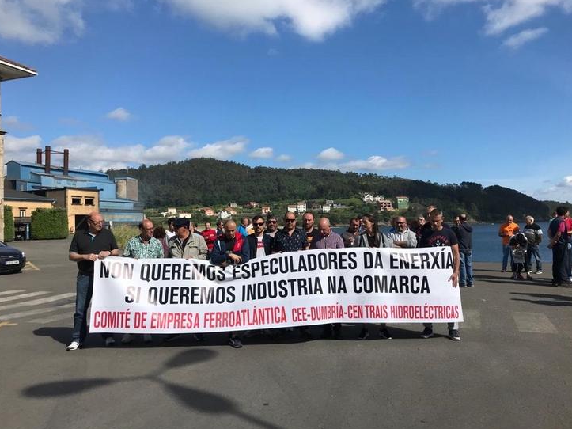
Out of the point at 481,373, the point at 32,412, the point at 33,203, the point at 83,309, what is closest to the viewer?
the point at 32,412

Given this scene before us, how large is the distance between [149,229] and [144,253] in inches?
15.9

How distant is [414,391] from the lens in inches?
196

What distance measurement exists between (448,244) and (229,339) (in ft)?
12.3

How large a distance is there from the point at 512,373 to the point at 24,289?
1319 centimetres

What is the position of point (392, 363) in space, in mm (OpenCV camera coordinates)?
(1342, 1874, 5921)

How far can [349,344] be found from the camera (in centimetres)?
686

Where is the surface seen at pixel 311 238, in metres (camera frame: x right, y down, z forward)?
(0.43, 0.41, 7.92)

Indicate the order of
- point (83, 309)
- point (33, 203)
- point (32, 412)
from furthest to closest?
point (33, 203)
point (83, 309)
point (32, 412)

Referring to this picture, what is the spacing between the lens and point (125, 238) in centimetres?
3343

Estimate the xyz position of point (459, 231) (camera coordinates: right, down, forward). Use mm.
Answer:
(4806, 474, 13073)

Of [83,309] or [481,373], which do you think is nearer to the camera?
[481,373]

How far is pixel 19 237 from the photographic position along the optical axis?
47597 mm

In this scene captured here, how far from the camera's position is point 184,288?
7.11 metres

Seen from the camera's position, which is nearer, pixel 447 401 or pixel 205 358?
pixel 447 401

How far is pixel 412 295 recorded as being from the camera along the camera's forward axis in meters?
7.31

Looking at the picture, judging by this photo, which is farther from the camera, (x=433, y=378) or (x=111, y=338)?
(x=111, y=338)

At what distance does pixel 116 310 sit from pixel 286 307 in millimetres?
2530

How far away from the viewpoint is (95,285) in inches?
278

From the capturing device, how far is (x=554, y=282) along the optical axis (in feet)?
41.5

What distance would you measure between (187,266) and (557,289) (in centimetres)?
970

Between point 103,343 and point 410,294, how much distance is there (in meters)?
4.81

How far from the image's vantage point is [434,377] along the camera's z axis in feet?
17.7
